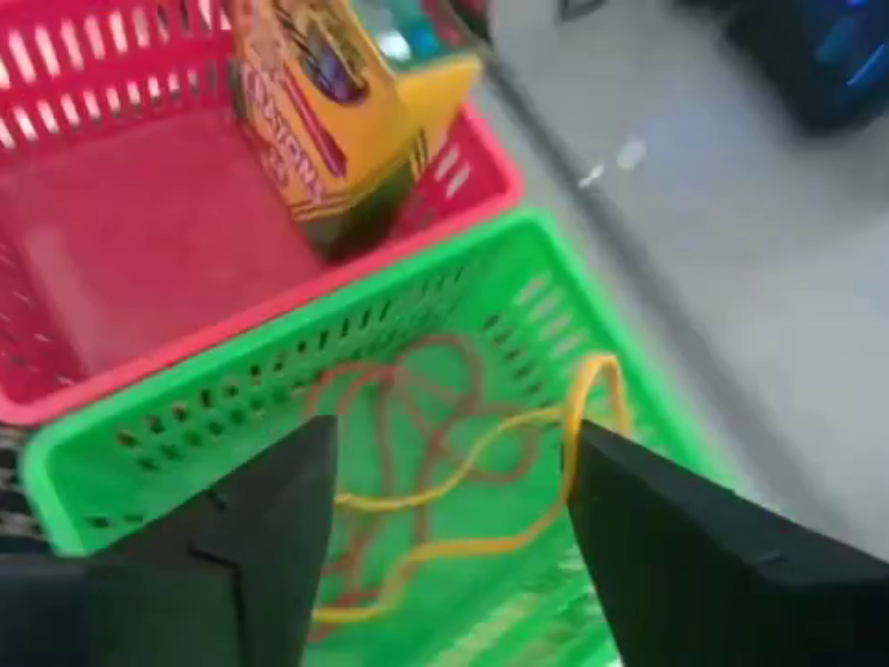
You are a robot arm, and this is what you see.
down or up in the image to keep the gripper away from the red basket at pixel (x=110, y=249)? Down.
If the yellow crayon box at pixel (x=358, y=67) stays put, which way does the green basket at pixel (x=123, y=460) go to reach it, right or left? Right.
Is the red basket at pixel (x=110, y=249) to the left of the tool center point of the end effector? Yes.
Quick question: up or down in the image to get the gripper away from the green basket at pixel (x=123, y=460)? Up.
On screen, relative to the yellow crayon box at pixel (x=358, y=67), is the red basket at pixel (x=110, y=249) up or down? Down.
